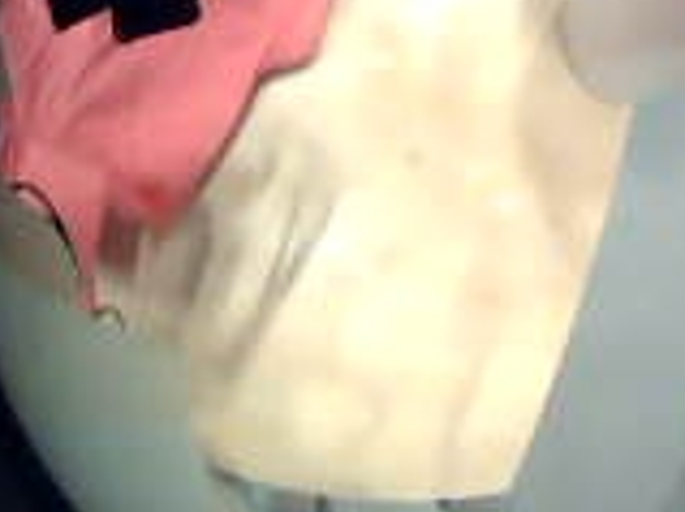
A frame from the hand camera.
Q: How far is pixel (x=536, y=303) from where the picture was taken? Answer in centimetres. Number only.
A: 32.2
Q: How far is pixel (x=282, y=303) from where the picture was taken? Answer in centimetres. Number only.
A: 29.1
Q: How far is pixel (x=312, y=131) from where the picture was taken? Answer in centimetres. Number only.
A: 26.3
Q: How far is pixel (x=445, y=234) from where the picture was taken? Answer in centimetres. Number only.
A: 29.3
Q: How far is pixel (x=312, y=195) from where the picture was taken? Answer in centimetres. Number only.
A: 27.4
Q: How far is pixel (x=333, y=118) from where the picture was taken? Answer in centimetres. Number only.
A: 26.2
